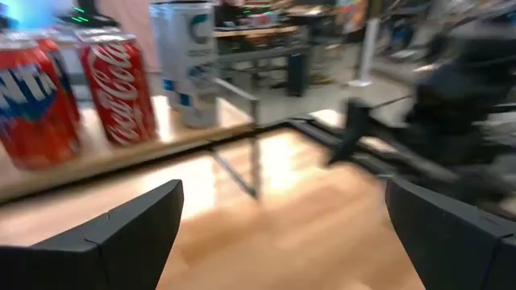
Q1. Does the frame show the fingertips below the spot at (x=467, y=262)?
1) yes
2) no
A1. 2

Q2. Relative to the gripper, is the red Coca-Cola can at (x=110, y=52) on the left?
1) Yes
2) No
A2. 1

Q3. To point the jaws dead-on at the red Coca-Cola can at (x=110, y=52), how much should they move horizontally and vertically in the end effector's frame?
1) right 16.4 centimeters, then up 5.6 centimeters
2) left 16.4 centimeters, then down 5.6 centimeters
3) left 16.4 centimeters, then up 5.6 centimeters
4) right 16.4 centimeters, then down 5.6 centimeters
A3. 3

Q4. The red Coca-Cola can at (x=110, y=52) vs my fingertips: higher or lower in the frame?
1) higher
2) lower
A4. 1

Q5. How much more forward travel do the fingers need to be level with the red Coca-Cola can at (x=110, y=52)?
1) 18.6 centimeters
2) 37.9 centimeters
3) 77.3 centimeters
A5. 1

